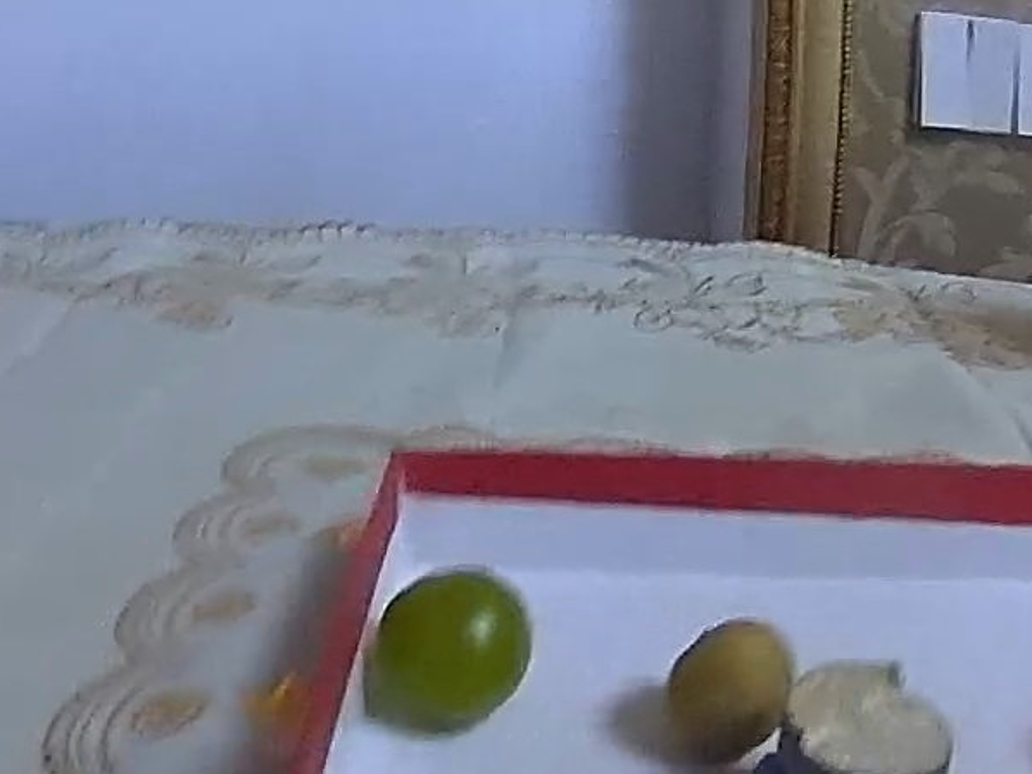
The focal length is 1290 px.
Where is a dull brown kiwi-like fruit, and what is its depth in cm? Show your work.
Pixel: (732, 681)
Opposite edges: (673, 727), (790, 650)
Size in the image = sqrt((790 - 673)^2 + (727 - 650)^2) = 140 px
True size ≈ 3.0 cm
Distance from the camera = focal length * true size / size in the image = 1290 * 3.0 / 140 = 27.6 cm
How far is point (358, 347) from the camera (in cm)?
54.3
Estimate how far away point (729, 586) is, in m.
0.338
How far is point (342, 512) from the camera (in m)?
0.397
